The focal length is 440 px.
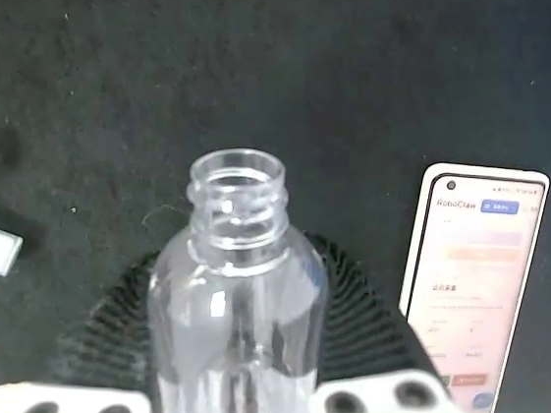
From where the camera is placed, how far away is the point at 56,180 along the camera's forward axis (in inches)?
7.74

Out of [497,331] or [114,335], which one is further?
[497,331]

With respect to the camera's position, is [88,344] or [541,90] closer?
[88,344]

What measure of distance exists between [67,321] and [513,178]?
242mm

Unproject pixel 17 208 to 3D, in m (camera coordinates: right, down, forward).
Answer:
(-0.113, 0.001, 0.195)

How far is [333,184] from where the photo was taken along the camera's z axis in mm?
224

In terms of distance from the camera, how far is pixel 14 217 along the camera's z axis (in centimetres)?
19.6

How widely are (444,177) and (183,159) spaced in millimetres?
137

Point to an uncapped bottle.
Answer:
(237, 228)

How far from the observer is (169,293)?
105mm

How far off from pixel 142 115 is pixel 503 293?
222 mm

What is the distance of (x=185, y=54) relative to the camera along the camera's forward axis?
19.8 centimetres

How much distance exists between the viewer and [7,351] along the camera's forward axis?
206 millimetres

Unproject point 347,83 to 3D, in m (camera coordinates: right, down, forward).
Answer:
(0.035, -0.061, 0.216)

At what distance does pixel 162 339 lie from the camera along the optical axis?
0.335ft

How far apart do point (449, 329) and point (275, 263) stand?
19.2 centimetres

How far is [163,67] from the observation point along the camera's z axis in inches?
7.77

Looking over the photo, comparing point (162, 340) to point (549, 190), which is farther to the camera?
point (549, 190)
